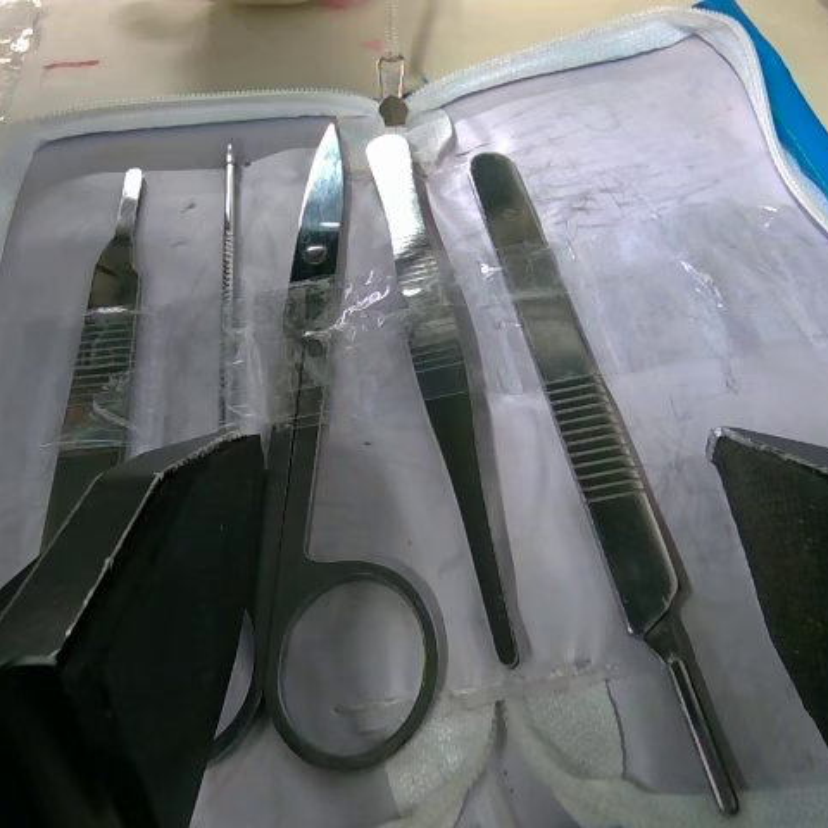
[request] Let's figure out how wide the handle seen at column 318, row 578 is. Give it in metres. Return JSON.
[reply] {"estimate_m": 0.023}
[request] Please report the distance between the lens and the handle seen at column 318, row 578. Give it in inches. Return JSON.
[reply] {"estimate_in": 3.8}
